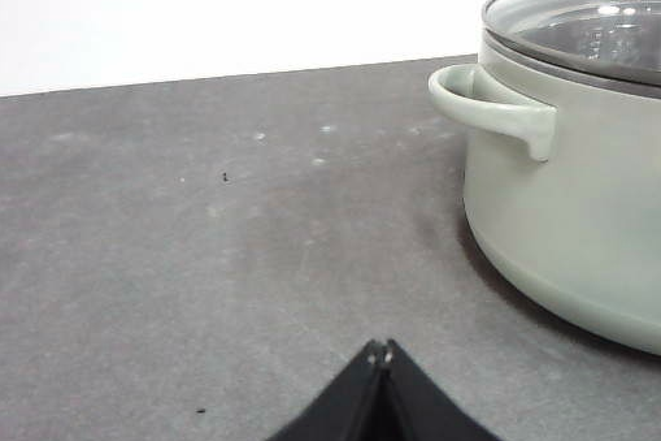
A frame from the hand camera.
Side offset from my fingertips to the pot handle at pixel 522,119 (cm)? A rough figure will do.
Best guess: 6 cm to the right.
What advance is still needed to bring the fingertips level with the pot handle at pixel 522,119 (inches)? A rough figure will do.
5 in along the approach axis.
